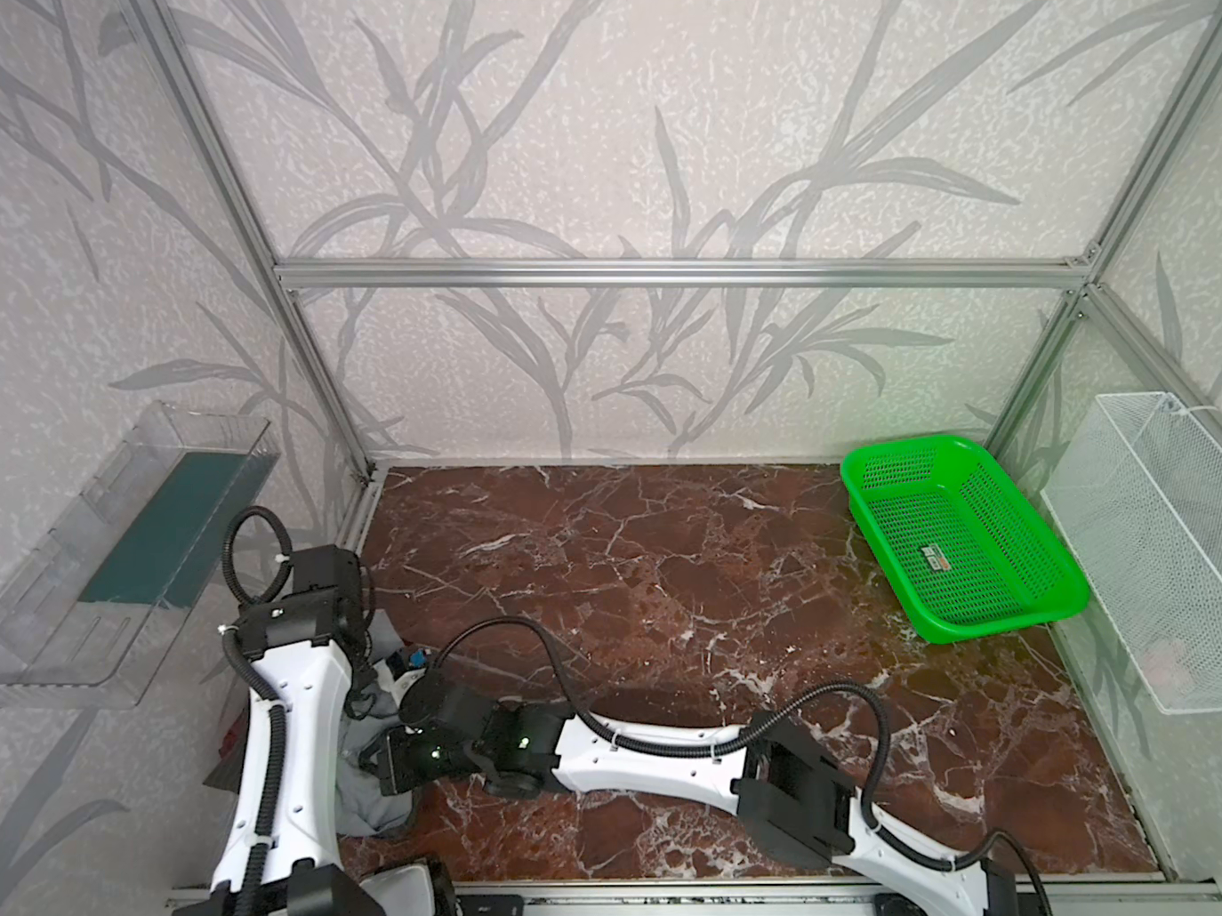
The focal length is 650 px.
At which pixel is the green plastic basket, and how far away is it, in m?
(956, 549), 1.115 m
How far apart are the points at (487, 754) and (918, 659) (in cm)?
66.6
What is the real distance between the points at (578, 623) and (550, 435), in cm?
40.1
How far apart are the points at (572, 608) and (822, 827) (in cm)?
57.2
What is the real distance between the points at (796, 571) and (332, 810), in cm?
80.1
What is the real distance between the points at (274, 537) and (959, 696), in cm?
90.5
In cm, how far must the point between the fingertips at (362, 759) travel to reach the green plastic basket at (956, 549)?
95.6
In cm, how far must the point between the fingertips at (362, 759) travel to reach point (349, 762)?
1.8
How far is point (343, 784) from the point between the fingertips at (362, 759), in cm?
3.1
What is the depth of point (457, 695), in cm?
61.2
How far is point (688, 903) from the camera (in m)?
0.787
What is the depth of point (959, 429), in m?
1.242
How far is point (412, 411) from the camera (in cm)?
119.6
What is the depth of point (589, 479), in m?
1.232
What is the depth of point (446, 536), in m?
1.144
